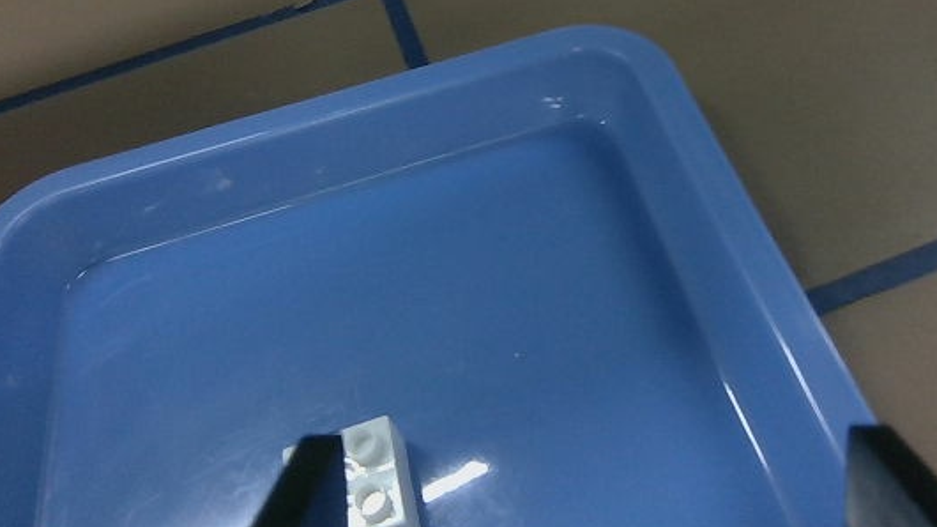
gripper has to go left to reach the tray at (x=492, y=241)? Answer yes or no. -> yes
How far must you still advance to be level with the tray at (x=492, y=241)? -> 14.2 centimetres
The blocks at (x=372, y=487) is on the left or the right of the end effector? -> left
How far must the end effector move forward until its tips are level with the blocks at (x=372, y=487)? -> 6.9 centimetres
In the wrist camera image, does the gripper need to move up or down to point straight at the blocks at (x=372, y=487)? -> down
